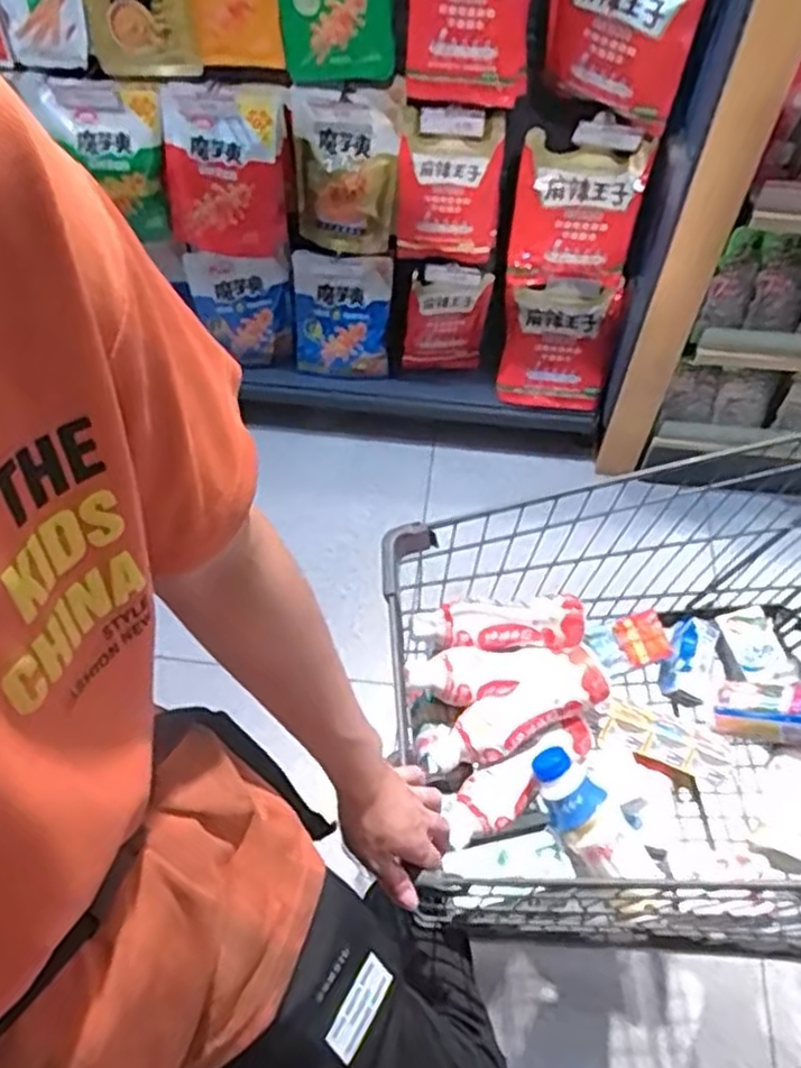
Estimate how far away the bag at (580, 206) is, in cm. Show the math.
Opposite edges: (541, 129), (520, 281)
Real span ~ 27.5 cm
Span in pixels = sqrt((541 - 520)**2 + (281 - 129)**2) = 153 px
Focal length ~ 790 px
Distance from the camera = focal length * real span / span in pixels = 790 * 27.5 / 153 = 142.0 cm
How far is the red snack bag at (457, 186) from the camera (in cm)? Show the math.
Opposite edges: (450, 106), (450, 261)
Real span ~ 27.6 cm
Span in pixels = 261 - 106 = 155 px
Distance from the camera = focal length * real span / span in pixels = 790 * 27.6 / 155 = 140.7 cm
